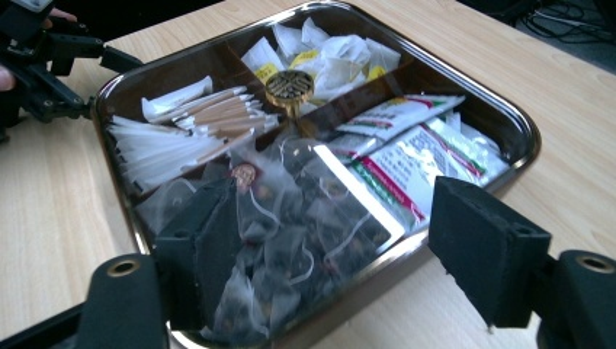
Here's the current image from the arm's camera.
**Give me the depth of the small brass knob located at (288,89). Tell me briefly.**
The small brass knob located at (288,89) sits 8.1 in from the camera.

**Distance of the spot at (89,240) from the lens? Tell me briefly.**
In camera coordinates, the spot at (89,240) has a depth of 9.6 in.

**How far back from the lens is the spot at (510,167)? Tell me briefly.**
In camera coordinates, the spot at (510,167) has a depth of 7.3 in.

**does the spot at (50,48) sit further than 22 in away from the lens
(yes/no)**
no

